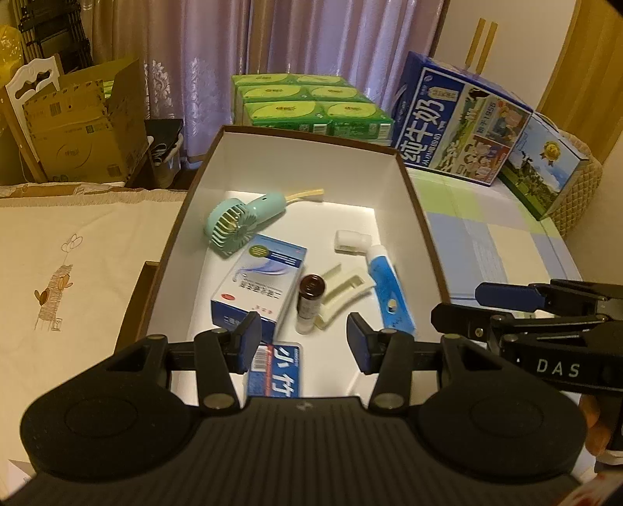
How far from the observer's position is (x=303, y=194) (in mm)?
437

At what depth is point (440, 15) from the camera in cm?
93.5

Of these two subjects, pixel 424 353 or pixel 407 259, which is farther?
pixel 407 259

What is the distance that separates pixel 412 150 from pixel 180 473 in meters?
0.601

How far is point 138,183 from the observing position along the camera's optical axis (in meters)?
1.010

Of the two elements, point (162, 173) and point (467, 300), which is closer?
point (467, 300)

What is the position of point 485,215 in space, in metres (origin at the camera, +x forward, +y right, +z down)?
(0.518, 0.374, -0.066)

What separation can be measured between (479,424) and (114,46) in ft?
5.884

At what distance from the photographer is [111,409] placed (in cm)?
4.8

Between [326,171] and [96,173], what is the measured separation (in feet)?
2.917

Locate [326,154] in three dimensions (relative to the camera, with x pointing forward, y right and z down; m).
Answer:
(0.388, 0.030, -0.127)

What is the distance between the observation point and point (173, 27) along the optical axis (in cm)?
100.4

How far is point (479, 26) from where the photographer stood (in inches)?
27.47

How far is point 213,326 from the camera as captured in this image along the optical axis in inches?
11.95

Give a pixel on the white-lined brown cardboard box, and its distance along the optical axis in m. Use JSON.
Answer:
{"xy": [413, 204], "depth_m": 0.317}

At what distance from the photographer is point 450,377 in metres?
0.065

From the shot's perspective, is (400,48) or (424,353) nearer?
(424,353)

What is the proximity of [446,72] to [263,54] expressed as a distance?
1038 millimetres
